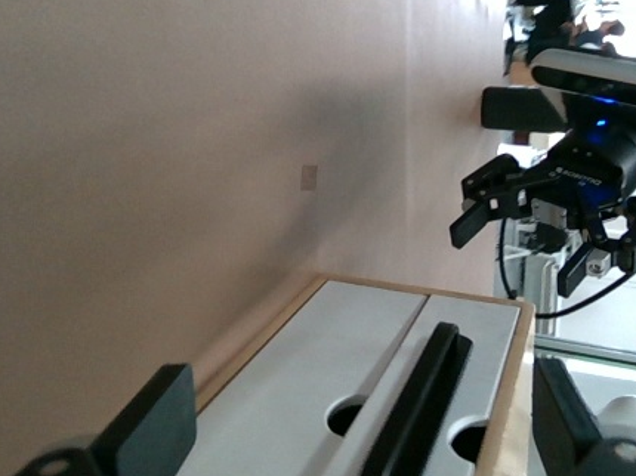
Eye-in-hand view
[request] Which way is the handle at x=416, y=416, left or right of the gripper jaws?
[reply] right
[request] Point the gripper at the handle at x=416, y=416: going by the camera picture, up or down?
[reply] down
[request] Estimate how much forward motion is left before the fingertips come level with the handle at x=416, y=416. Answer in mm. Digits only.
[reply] 155
